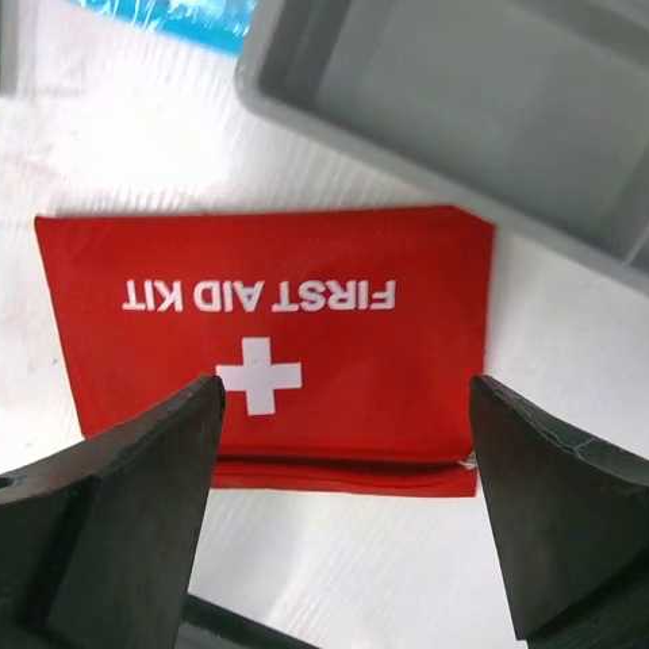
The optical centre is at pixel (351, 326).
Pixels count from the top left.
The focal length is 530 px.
> Assuming camera axes x right, y down, z forward, what's the position vector of the red first-aid pouch with respect to the gripper fingertips, in cm?
(-0.4, -1.8, 7.3)
> What would the camera-frame (x right, y down, z forward) coordinates of the blue packet be, in cm, if you shifted the origin to the gripper's fingertips?
(-5.0, -13.0, 4.7)
